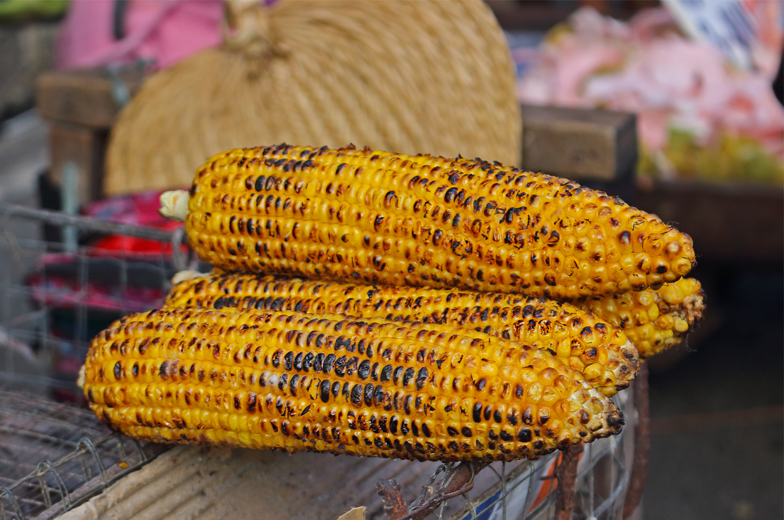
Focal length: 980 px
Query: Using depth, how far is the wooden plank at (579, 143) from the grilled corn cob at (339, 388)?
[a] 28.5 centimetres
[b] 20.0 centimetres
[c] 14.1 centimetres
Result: [a] 28.5 centimetres
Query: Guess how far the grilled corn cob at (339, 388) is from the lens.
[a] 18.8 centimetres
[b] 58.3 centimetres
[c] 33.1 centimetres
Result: [c] 33.1 centimetres
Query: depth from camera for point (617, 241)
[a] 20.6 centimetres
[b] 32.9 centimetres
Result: [b] 32.9 centimetres
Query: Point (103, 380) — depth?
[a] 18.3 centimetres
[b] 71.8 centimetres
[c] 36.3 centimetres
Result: [c] 36.3 centimetres
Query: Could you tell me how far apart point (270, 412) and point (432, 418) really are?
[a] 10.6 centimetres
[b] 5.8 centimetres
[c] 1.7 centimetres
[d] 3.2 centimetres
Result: [b] 5.8 centimetres
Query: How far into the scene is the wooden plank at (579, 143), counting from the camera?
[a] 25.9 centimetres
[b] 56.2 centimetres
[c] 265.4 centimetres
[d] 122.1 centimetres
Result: [b] 56.2 centimetres
